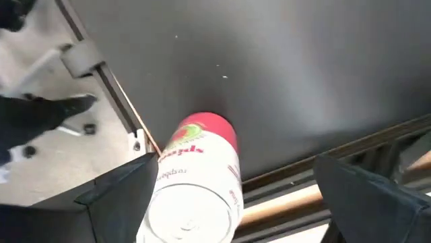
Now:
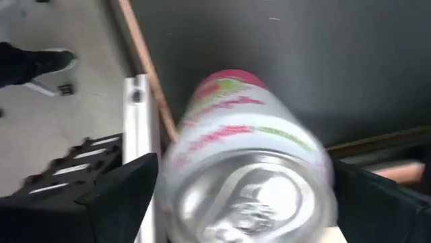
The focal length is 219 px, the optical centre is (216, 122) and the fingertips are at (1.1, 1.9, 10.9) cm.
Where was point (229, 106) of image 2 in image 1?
[181, 154]
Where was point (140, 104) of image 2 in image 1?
[138, 152]
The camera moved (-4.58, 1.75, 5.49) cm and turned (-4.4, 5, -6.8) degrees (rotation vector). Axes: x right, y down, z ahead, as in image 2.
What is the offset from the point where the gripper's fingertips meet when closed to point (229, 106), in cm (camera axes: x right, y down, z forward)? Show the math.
Match in image 1: (181, 154)
Lens distortion: small
With the camera's turn undone = (181, 154) rotated by (4.4, -5, 6.8) degrees = (159, 132)
Parallax in x = 159 − 229 = -70 px
Pixels from centre = 159 − 216 = -57 px
Depth = (focal length × move right − pixels from centre × move ahead) / parallax = (219 × (-4.58) − (-57) × 5.49) / (-70) = (-1003.02 − (-312.93)) / (-70) = -690.09 / (-70) = 9.9 cm
Right of the camera = (x − centre x) × depth / focal length = (229 − 216) × 9.9 / 219 = 0.6 cm
Down from the camera = (y − centre y) × depth / focal length = (106 − 122) × 9.9 / 219 = -0.7 cm
From the fingertips = (right, down, depth) − fingertips = (0.6, -0.7, 9.9) − (1.1, 1.9, 10.9) = (-0.5, -2.6, -1.0) cm
Is that point where the fingertips would close? no
